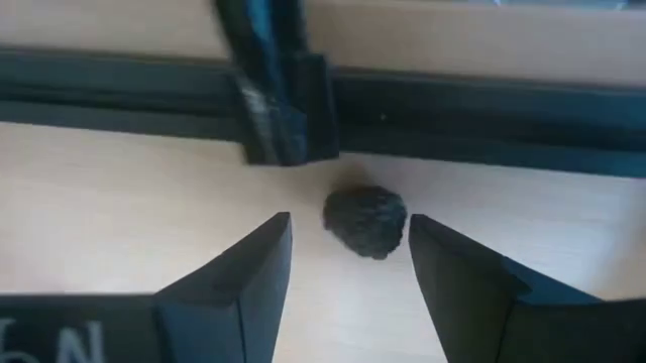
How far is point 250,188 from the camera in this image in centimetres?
12.0

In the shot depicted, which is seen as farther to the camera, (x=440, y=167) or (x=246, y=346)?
(x=440, y=167)

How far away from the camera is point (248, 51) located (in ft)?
0.216

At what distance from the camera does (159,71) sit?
0.084 meters

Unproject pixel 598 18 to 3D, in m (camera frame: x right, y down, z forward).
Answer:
(0.071, -0.042, 0.084)

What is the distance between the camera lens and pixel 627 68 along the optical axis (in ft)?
0.285

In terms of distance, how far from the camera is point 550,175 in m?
0.104

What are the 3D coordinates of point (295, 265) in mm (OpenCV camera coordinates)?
(-11, 33, 132)

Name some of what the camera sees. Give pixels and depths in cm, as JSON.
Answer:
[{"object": "dark round berry", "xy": [365, 221], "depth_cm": 10.1}, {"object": "black frame rail", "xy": [205, 99], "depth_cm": 8.6}]

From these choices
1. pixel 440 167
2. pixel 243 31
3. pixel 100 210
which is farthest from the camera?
pixel 100 210

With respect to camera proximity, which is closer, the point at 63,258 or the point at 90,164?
the point at 90,164

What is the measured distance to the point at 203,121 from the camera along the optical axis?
0.289 ft

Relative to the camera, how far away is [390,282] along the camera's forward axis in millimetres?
130

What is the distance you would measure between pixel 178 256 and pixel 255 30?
0.108 meters

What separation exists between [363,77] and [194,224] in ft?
0.294

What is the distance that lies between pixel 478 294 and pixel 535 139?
0.135ft

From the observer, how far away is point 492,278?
0.210ft

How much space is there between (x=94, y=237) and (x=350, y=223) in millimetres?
114
